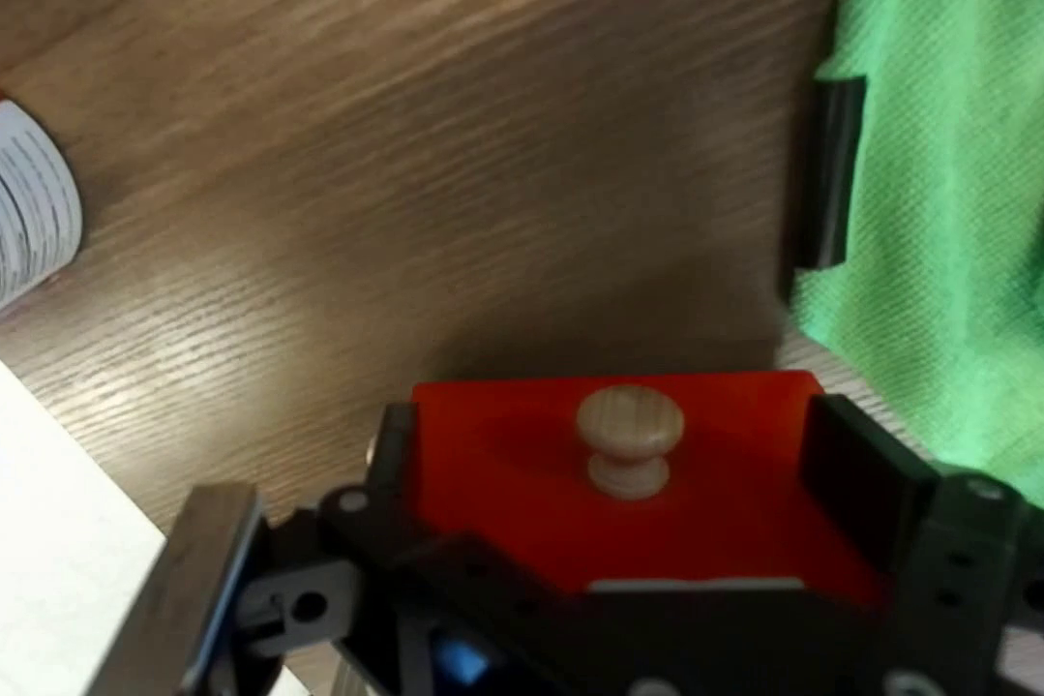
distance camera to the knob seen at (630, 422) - 0.161 metres
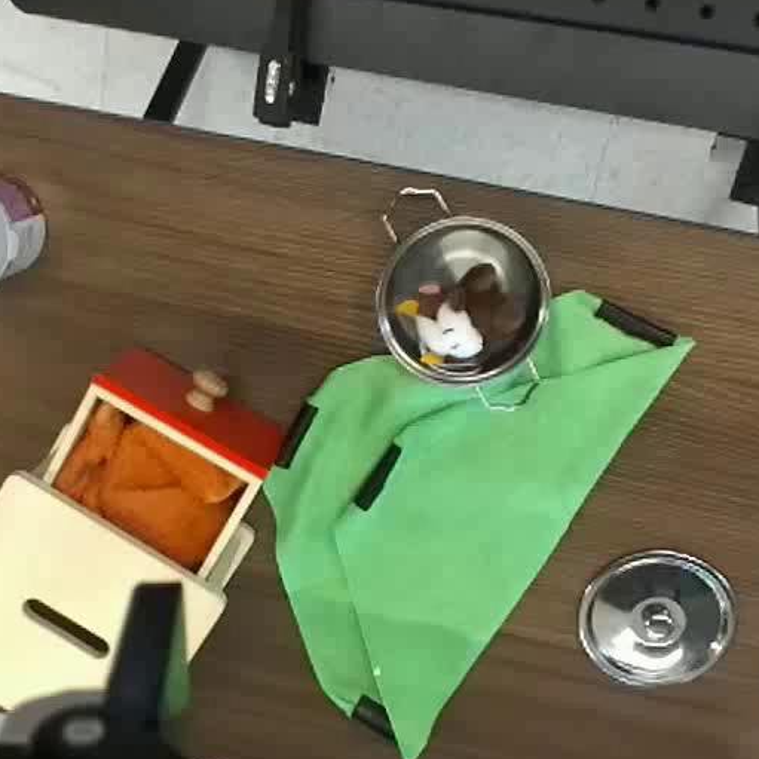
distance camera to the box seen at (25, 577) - 0.666 metres
